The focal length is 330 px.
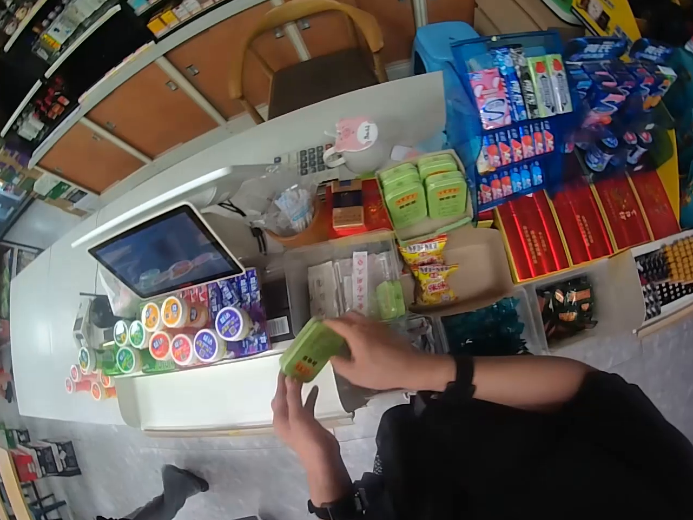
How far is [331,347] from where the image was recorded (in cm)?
46.8

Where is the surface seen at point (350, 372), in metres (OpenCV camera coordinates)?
(0.005, 0.133, 0.380)

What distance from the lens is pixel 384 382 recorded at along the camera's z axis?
0.35 meters

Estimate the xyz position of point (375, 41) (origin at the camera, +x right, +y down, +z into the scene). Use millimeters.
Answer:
(100, -750, 958)

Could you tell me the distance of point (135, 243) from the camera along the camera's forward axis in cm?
46.1

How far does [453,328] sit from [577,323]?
0.32 metres

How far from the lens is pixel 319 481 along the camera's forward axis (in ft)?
1.11

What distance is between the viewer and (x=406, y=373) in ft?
1.14

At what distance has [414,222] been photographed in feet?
1.77

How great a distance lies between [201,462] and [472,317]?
1701 millimetres

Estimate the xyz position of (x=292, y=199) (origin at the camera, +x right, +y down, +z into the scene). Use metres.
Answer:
(-0.083, -0.094, 0.503)

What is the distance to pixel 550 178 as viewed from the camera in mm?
499

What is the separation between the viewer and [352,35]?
1242mm

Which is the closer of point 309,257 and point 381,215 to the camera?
point 381,215

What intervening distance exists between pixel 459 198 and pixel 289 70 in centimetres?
140.0

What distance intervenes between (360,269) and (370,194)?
0.451ft

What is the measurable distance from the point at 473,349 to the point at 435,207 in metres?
0.35

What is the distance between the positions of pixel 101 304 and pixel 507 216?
940mm

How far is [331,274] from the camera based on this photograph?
627 mm
